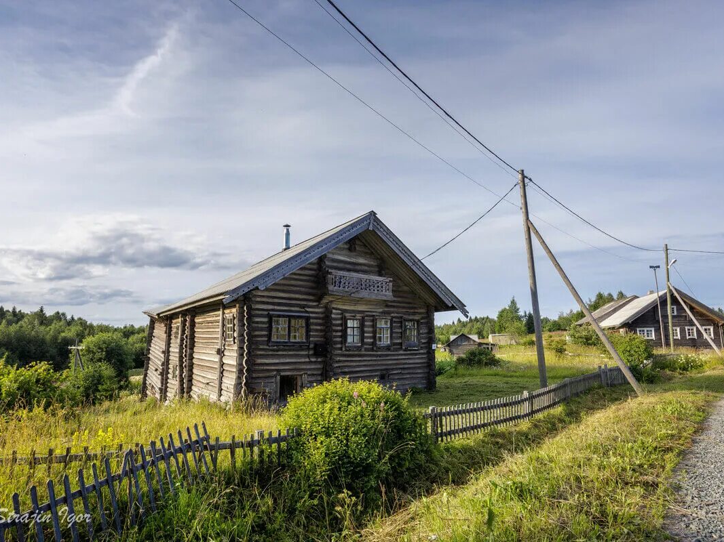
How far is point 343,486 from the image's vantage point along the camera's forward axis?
7325 millimetres

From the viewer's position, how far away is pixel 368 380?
1689cm

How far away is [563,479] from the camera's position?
668 cm

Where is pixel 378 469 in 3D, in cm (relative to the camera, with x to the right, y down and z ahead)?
(29, 347, 763)

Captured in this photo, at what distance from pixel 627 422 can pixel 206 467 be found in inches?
386

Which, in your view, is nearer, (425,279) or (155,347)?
(425,279)

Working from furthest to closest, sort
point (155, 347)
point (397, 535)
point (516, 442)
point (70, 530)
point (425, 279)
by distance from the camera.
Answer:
point (155, 347) → point (425, 279) → point (516, 442) → point (397, 535) → point (70, 530)

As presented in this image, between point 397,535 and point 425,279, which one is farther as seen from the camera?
point 425,279

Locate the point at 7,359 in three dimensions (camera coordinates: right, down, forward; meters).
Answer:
(-39.08, 9.83, 47.95)

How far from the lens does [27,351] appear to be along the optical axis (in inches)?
2027

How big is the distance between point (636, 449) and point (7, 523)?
9.72 m

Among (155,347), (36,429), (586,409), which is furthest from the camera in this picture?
(155,347)

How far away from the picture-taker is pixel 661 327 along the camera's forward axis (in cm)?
4076

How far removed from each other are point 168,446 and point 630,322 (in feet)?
147

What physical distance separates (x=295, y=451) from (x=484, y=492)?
3.19 meters

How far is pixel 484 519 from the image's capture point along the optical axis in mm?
5550

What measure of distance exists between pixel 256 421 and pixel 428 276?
970 centimetres

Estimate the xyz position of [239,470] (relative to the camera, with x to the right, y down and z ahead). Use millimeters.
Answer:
(-2011, 3295, 7177)

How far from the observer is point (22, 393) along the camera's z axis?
10.5 m

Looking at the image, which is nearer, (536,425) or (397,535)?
(397,535)

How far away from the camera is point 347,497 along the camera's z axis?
282 inches

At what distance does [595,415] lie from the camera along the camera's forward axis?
13477 millimetres

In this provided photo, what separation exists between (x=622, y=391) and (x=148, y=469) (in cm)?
1868
